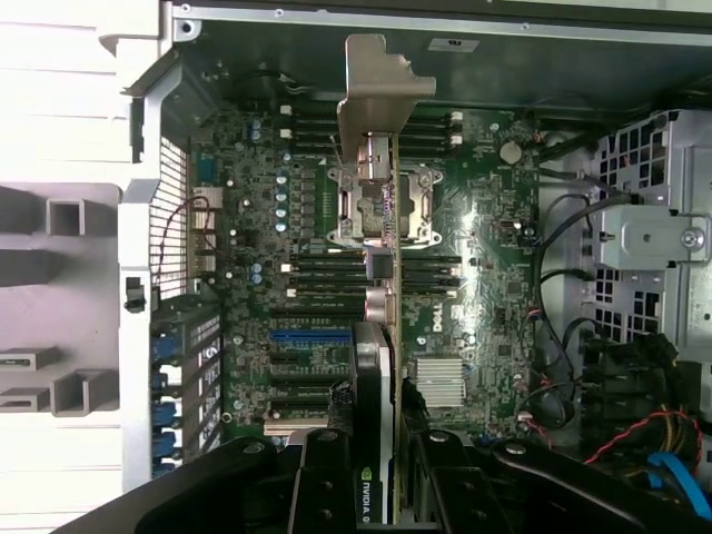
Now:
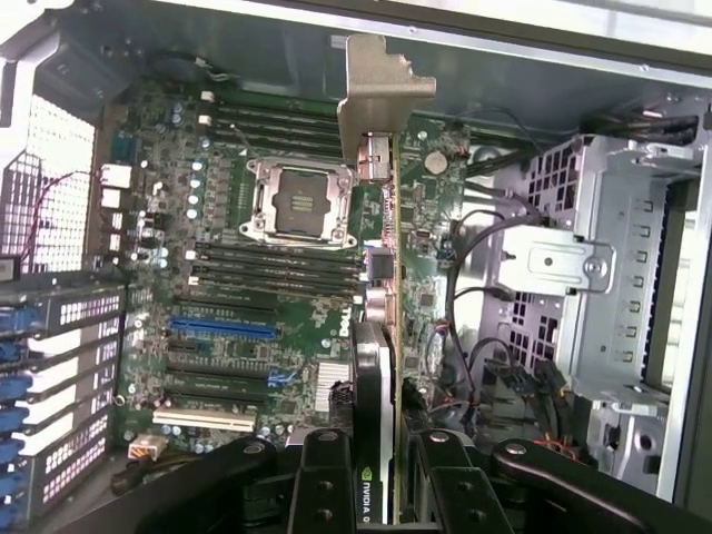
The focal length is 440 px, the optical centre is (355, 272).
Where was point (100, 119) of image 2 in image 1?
[188, 144]
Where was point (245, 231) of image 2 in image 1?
[333, 239]
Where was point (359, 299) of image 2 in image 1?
[453, 294]
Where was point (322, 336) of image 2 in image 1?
[417, 334]
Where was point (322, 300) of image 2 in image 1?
[413, 299]
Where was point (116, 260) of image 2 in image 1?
[212, 281]
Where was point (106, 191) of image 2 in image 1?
[198, 214]
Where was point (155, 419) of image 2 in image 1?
[265, 432]
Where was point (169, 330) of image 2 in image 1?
[268, 344]
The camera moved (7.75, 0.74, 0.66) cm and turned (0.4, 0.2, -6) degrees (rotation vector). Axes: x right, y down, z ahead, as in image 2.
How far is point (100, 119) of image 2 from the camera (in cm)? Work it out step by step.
Same point in image 1: (188, 144)
Lens distortion: small
Without the rotation = (188, 144) rotated by (-0.4, -0.2, 6) degrees = (201, 130)
Shift in x = 201 - 100 = 101 px
Pixels from centre = 201 - 355 = -154 px
Depth = (focal length · move right - pixels from centre · move ahead) / shift = (440 · 7.75 - (-154) · 0.66) / 101 = (3410 - (-101.64)) / 101 = 3511.64 / 101 = 34.8 cm
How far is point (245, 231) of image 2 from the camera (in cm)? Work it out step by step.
Same point in image 1: (333, 239)
Lens distortion: small
Without the rotation = (333, 239) rotated by (-0.4, -0.2, 6) degrees = (335, 240)
Shift in x = 335 - 245 = 90 px
Pixels from centre = 335 - 355 = -20 px
Depth = (focal length · move right - pixels from centre · move ahead) / shift = (440 · 7.75 - (-20) · 0.66) / 90 = (3410 - (-13.2)) / 90 = 3423.2 / 90 = 38.0 cm
